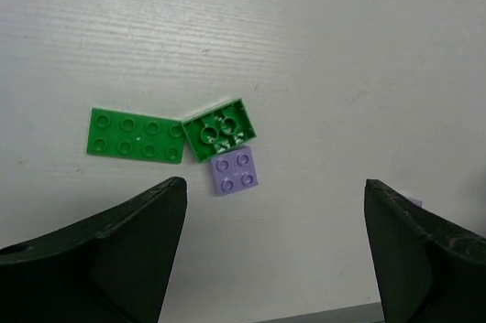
Are both of these false from the camera's view: 'the green square brick seen at <218, 129> is left of the gripper' and 'the gripper is right of the green square brick seen at <218, 129>'?
no
Which side of the frame should the arm head for if it wants to avoid the flat green studded plate seen at <136, 134>: right or left?
right
